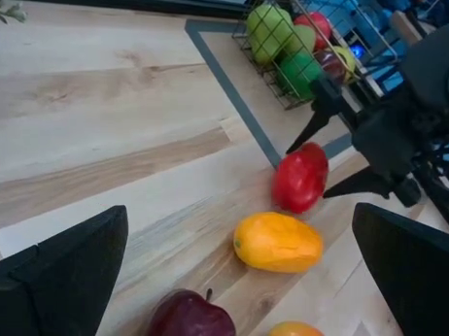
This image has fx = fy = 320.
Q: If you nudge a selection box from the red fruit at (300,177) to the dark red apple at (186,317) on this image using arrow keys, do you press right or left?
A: left
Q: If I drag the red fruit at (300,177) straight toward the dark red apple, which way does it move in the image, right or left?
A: left
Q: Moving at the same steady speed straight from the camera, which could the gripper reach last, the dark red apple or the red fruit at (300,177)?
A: the red fruit
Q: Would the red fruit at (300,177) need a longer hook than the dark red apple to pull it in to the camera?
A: yes
